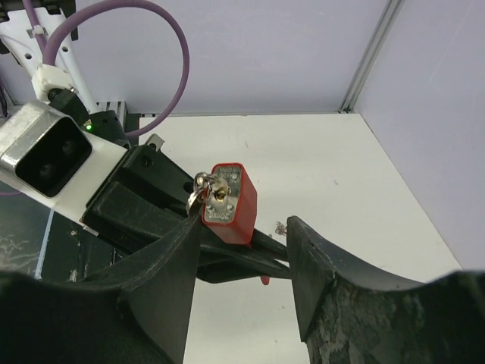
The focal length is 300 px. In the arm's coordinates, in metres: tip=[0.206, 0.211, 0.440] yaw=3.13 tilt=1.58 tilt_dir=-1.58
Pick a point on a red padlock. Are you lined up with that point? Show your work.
Red padlock: at (229, 210)
Spot straight below the gripper: (243, 222)
Error right in the image ~ -0.008 m
Error up in the image ~ -0.002 m
Image right, in the arm's axes = (cos(yaw), sin(yaw)) = (cos(3.13), sin(3.13)) = (-1.000, 0.012)
Image up, in the arm's axes = (-sin(yaw), cos(yaw)) = (-0.012, -1.000)
Move = error right * image right + error up * image up = -0.008 * (-1.000, 0.012) + (-0.002) * (-0.012, -1.000) = (0.008, 0.002) m
Goal = tip + move = (0.206, 0.211) + (0.008, 0.002) = (0.214, 0.213) m
Distance to move = sqrt(0.008**2 + 0.002**2) = 0.008 m
Lined up (within 0.02 m)? 0.008 < 0.02, so yes
